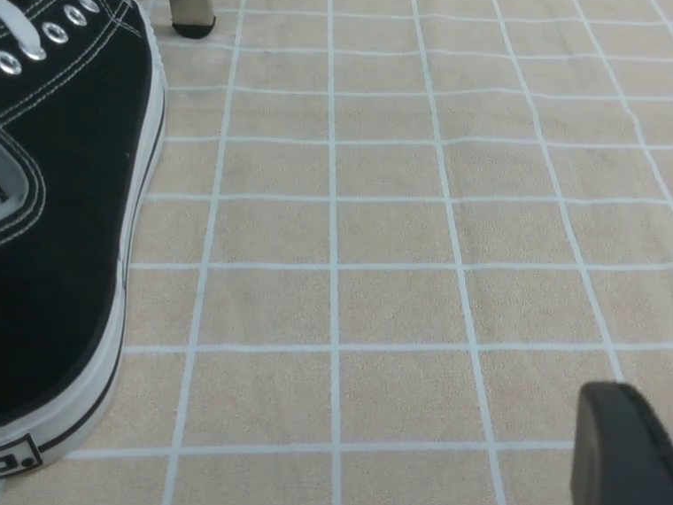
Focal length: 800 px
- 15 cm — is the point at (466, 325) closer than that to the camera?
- No.
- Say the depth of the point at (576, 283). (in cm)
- 31.2 cm.
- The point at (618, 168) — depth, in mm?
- 367 mm.
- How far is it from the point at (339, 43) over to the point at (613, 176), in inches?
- 6.8 in.
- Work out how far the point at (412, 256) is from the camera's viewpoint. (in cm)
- 32.4 cm.
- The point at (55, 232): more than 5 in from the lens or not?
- Yes.
